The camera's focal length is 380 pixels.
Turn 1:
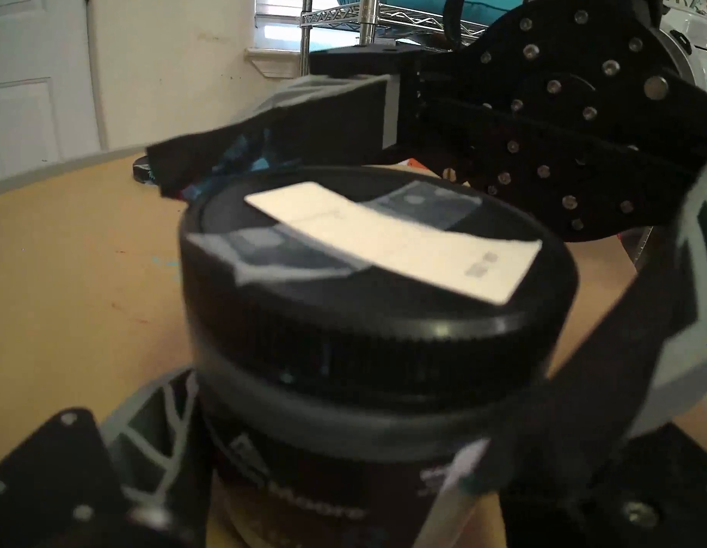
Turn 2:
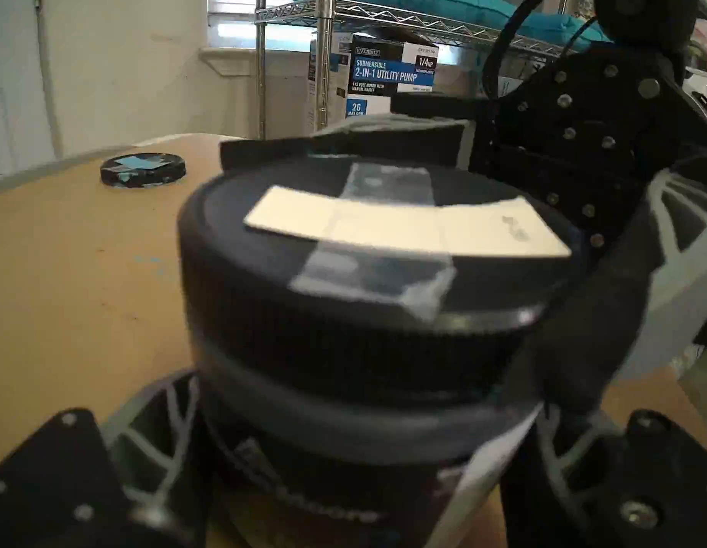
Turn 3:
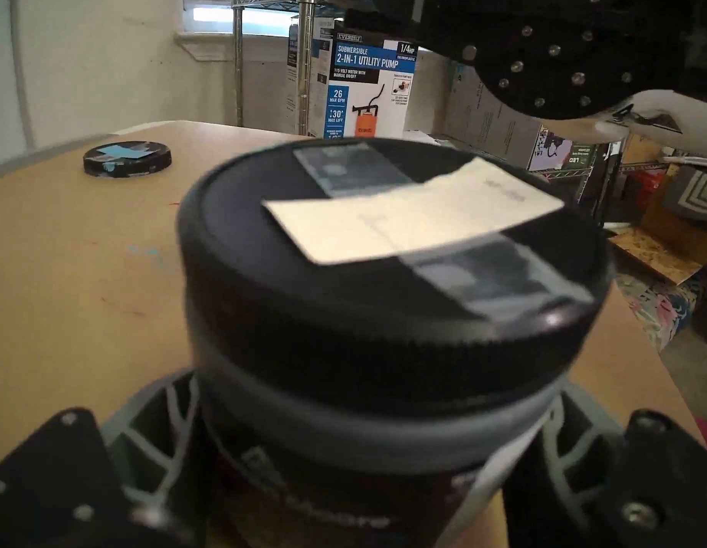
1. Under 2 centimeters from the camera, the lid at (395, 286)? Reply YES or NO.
NO
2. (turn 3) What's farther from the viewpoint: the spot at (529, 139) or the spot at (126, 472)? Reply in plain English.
Probably the spot at (529, 139).
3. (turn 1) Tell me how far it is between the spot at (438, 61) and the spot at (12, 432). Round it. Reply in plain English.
Looks like 19 centimeters.
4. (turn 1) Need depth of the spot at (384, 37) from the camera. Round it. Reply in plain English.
It's 66 centimeters away.
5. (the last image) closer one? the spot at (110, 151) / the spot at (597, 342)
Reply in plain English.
Pretty sure it's the spot at (597, 342).
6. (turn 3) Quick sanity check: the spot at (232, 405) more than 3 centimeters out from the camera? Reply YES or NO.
YES
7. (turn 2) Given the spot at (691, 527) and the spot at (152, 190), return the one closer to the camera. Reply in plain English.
It looks like the spot at (691, 527) is nearer.
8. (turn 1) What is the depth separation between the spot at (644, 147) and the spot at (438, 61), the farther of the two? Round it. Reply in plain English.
Roughly 3 centimeters farther from the camera.
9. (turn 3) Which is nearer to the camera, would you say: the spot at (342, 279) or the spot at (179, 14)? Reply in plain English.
The nearer one is the spot at (342, 279).
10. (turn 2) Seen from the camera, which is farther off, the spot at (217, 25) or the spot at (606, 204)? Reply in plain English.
That would be the spot at (217, 25).
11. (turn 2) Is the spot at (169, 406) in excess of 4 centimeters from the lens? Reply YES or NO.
YES
